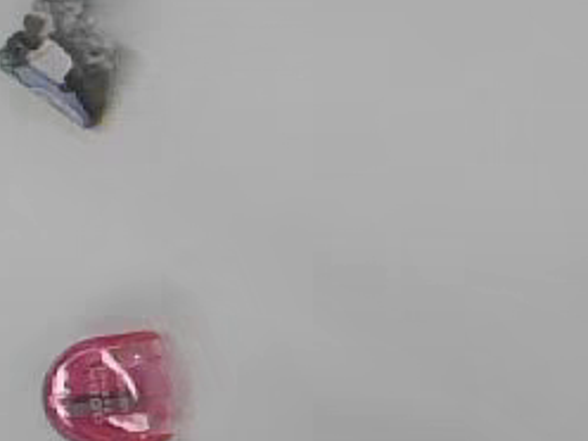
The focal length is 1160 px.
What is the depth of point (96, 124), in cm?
38.4
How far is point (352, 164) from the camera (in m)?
0.368
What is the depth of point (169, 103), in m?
0.380
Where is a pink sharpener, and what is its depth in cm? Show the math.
Location: (110, 390)
Opposite edges: (46, 390), (174, 390)
Span in the image = 174 - 46 = 128 px
Physical span ≈ 4.0 cm
Depth = focal length · physical span / span in the image = 1160 · 4.0 / 128 = 36.2 cm
